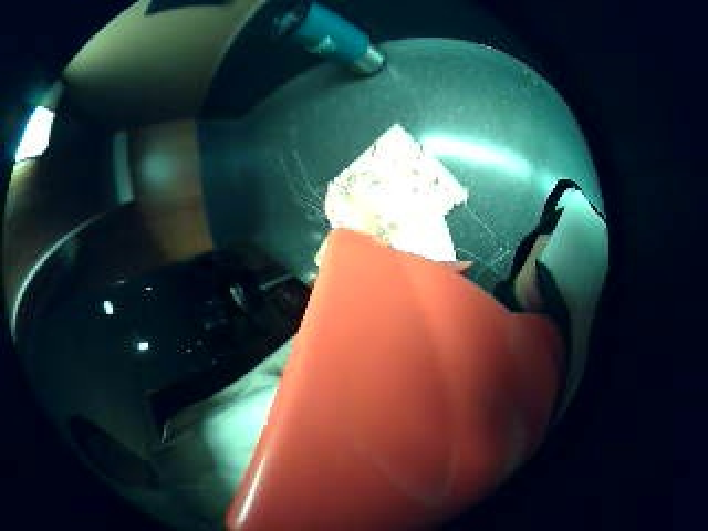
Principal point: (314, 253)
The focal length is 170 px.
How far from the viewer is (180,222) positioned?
2.186 ft

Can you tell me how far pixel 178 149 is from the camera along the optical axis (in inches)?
20.97

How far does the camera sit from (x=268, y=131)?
49.9 centimetres

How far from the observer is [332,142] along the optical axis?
333 mm

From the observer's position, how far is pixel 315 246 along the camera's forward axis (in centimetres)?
49.6

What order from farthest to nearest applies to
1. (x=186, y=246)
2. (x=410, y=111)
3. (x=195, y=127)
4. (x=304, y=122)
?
(x=186, y=246), (x=195, y=127), (x=304, y=122), (x=410, y=111)

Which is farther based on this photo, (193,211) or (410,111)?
(193,211)

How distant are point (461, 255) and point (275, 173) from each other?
556mm

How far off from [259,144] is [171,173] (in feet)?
1.376

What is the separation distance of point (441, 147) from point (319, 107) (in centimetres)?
28.6

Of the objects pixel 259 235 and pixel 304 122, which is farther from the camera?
pixel 259 235

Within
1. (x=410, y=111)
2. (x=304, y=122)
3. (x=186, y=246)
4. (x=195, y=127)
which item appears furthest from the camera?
(x=186, y=246)

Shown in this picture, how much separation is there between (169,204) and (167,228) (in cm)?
11.5

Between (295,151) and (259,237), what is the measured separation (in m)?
0.472

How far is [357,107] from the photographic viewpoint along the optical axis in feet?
0.847

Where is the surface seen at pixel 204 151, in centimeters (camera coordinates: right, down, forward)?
(-49.3, -46.3, 61.2)

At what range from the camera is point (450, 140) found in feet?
0.565

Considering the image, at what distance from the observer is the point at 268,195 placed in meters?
0.618

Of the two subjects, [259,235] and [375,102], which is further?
[259,235]

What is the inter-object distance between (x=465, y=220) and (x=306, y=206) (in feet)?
1.234

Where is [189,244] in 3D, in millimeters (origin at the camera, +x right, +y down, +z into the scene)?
(-621, -47, 732)

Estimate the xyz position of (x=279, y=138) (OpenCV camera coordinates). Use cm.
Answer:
(-10.7, -36.3, 46.7)

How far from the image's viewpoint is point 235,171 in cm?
74.2
